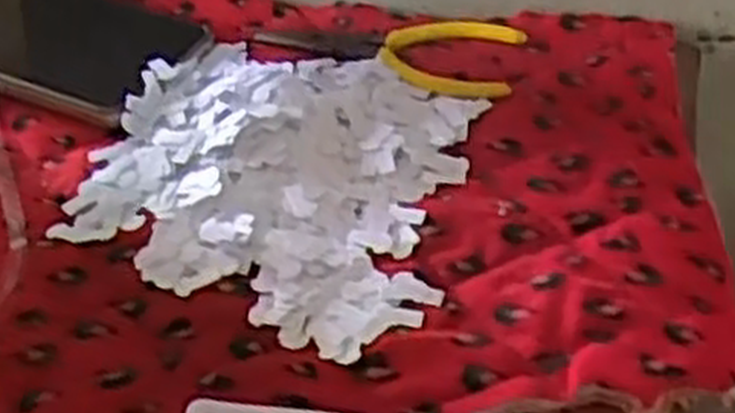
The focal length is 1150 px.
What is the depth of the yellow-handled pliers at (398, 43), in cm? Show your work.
Edges: (253, 31), (524, 44)
Actual size across the view ≈ 12.3 cm
Size in pixels = √((524 - 253)² + (44 - 31)²) = 271 px
Distance = focal length × actual size / size in pixels = 1150 × 12.3 / 271 = 52.2 cm
